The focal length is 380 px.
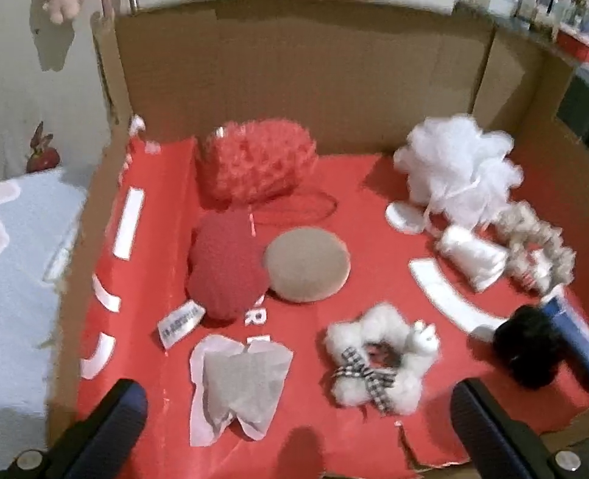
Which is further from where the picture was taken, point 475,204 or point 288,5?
point 475,204

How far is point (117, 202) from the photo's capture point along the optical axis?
8.42 inches

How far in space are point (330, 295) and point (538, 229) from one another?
0.520ft

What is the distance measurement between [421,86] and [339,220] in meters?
0.133

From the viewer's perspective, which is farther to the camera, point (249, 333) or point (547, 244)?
point (547, 244)

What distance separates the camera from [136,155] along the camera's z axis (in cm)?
25.5

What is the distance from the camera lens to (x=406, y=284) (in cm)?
22.6

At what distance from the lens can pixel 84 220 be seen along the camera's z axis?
16.3 cm

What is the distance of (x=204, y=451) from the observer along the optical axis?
149mm

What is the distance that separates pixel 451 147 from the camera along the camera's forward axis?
0.240m

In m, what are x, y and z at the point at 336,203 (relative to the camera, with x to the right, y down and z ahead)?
(0.031, -0.026, 0.272)

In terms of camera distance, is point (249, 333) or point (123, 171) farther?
point (123, 171)

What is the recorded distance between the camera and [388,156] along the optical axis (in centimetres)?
32.0

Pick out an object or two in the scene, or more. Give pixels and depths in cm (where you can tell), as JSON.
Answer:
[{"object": "tan round puff", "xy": [307, 265], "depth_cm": 22.2}, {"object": "white pouch", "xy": [239, 389], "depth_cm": 15.8}, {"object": "open cardboard box", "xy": [297, 60], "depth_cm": 24.7}, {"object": "fluffy white scrunchie", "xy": [379, 368], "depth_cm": 17.3}, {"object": "red mesh pouch", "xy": [257, 160]}]

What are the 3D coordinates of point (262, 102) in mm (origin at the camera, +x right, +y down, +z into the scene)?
(-24, -103, 268)

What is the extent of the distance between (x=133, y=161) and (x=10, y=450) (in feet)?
0.676

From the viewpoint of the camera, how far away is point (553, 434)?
144 mm

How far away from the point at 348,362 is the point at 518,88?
0.931 ft
